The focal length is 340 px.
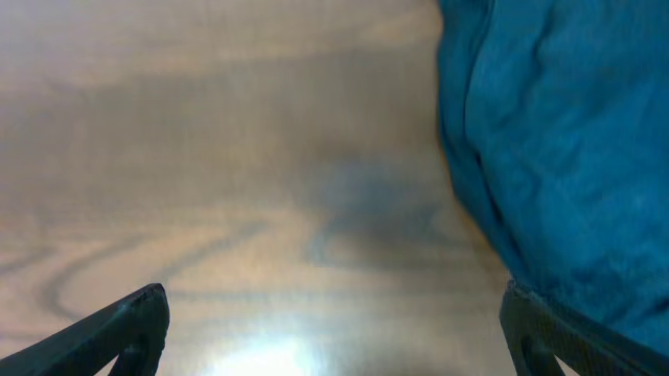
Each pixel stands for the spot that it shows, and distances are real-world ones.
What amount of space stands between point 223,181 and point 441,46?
0.257m

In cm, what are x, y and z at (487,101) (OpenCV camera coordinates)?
(14.2, -7.7, 30.7)

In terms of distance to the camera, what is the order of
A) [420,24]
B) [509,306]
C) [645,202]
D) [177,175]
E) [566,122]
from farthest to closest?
[420,24] → [177,175] → [566,122] → [645,202] → [509,306]

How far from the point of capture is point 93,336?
0.067m

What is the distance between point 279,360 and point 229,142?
0.664 ft

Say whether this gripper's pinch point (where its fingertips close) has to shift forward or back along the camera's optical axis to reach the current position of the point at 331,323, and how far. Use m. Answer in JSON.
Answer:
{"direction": "forward", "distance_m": 0.180}

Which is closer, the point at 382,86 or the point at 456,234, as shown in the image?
the point at 456,234

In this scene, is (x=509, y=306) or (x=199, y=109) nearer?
(x=509, y=306)

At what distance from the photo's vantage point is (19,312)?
292 mm

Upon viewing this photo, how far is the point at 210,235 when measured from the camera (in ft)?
0.999

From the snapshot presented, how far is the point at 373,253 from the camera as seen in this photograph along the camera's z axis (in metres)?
0.291

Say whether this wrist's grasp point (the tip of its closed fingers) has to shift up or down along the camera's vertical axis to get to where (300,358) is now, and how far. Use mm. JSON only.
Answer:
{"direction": "down", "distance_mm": 102}

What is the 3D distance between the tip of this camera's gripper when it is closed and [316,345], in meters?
0.198

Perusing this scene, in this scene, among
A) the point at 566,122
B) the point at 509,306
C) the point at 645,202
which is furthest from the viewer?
the point at 566,122

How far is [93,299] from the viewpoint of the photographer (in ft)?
0.957

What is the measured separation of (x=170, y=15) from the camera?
0.393m

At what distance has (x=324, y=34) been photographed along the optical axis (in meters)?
0.371

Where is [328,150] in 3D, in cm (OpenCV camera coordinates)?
(-0.2, -3.4, 32.5)

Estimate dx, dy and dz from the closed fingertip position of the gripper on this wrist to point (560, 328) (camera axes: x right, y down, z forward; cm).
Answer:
(4.9, -0.5, -2.3)

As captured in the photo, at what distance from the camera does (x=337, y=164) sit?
0.320 metres

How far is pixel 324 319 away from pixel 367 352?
0.042m

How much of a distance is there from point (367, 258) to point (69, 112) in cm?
34.5

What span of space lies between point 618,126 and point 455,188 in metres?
0.134

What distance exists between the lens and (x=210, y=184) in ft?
1.052

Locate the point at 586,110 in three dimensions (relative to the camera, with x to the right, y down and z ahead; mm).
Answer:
(214, -64, 281)

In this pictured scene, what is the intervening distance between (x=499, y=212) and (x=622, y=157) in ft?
0.339

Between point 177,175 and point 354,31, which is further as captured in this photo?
point 354,31
